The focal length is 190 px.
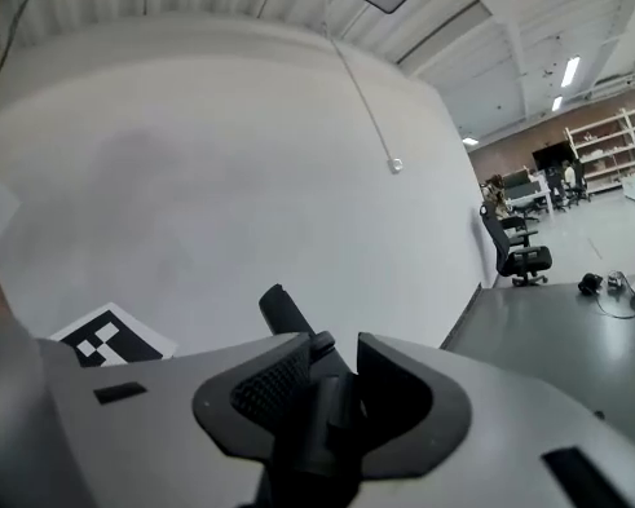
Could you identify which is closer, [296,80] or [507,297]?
[296,80]

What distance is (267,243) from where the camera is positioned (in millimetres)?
714

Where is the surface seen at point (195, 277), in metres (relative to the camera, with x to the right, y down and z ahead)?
(-0.393, 0.078, 0.588)

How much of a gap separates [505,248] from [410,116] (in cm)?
165.6

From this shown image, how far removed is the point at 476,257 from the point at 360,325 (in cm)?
167.7

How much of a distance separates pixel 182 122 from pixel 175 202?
1.089ft

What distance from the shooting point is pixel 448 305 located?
125.8cm

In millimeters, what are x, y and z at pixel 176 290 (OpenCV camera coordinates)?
(-447, 117, 555)

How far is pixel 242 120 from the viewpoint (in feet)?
2.304

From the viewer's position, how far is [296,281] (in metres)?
0.755

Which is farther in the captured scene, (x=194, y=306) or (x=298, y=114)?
(x=298, y=114)

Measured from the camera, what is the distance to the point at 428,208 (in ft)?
4.191

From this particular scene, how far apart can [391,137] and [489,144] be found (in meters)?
6.569

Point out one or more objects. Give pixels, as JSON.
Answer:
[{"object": "narrow black nozzle", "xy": [314, 423]}]

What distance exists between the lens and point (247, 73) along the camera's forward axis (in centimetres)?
72.4

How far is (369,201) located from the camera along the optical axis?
3.238ft

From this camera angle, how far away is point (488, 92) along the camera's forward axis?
2.104 metres

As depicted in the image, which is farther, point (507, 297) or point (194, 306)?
point (507, 297)
